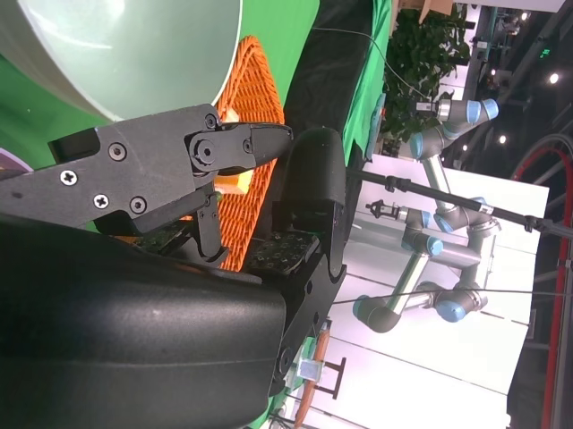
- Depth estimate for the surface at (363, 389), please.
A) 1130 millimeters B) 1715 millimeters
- B) 1715 millimeters
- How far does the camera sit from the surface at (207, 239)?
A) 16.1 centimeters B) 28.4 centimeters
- A) 16.1 centimeters
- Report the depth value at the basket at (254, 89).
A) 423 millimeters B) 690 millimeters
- A) 423 millimeters
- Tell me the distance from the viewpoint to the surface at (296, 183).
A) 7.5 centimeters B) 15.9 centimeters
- B) 15.9 centimeters
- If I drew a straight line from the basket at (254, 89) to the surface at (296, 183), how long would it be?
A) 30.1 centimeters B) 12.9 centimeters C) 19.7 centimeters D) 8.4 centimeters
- A) 30.1 centimeters
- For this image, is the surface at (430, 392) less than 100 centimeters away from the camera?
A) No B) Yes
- A) No
